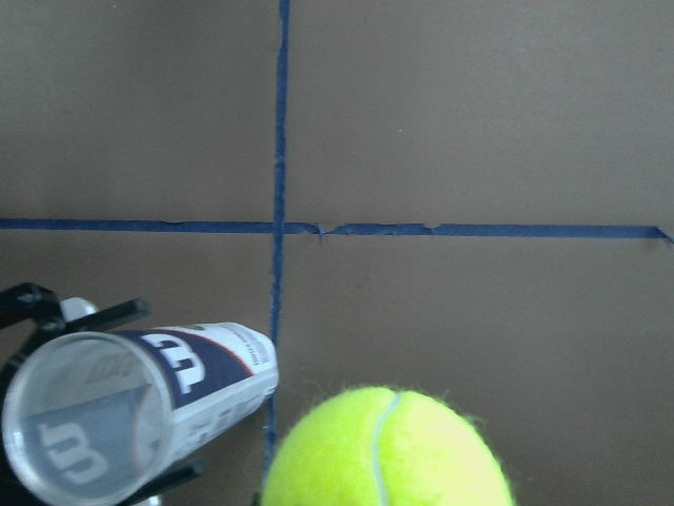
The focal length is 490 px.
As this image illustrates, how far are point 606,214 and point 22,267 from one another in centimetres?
51.9

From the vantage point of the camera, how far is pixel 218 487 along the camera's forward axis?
1.353 feet

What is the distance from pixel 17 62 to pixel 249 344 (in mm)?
381

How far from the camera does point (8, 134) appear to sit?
47.5cm

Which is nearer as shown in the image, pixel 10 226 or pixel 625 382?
pixel 625 382

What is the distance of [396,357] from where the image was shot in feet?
1.32

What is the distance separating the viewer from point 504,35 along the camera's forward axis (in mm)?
415

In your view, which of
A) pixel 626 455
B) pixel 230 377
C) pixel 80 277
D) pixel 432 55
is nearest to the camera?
pixel 230 377

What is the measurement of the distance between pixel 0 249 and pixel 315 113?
0.33m

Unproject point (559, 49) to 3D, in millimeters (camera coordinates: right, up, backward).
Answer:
(185, 169, -407)

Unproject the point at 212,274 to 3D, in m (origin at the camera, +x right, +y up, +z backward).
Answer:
(-0.112, -0.021, -0.432)

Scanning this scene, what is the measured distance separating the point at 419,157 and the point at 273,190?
0.428 feet

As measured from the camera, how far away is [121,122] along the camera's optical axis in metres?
0.46

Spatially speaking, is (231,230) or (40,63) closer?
(231,230)

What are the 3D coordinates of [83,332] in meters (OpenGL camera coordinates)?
(-0.126, -0.040, -0.241)

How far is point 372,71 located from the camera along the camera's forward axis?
1.404 ft

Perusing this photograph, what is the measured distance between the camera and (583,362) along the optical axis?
382mm

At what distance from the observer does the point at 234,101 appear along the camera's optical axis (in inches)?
17.48

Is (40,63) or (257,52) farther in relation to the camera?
(40,63)

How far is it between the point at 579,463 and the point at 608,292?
134 mm

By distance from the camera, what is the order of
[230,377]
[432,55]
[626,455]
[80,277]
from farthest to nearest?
[80,277] → [432,55] → [626,455] → [230,377]

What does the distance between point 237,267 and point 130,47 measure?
0.24 m

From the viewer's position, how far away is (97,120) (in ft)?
1.52
